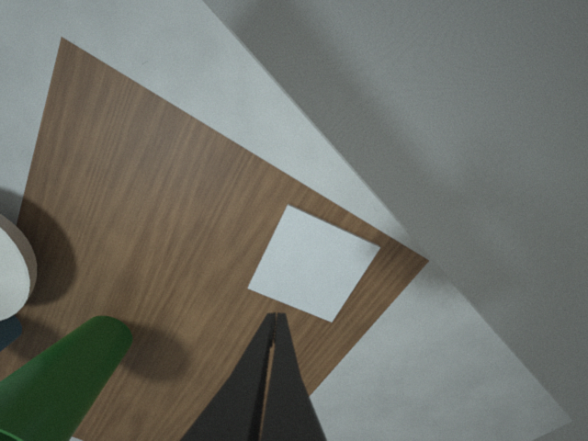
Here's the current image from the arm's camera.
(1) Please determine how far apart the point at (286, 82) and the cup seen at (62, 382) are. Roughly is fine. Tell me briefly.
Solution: About 962 mm.
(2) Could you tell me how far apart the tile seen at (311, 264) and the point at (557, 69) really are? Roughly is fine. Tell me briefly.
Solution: 1283 mm
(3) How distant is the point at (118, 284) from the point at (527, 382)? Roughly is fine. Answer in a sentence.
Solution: That's roughly 490 mm.
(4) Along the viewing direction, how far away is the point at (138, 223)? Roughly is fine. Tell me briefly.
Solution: Estimated at 227 mm.
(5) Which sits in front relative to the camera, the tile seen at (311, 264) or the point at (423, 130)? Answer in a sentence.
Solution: The tile seen at (311, 264) sits closer.
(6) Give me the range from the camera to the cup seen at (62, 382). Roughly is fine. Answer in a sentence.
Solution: I'd estimate 191 mm.
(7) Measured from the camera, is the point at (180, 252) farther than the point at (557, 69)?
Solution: No
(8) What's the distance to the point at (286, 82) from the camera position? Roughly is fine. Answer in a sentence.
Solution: The point at (286, 82) sits about 883 mm away.
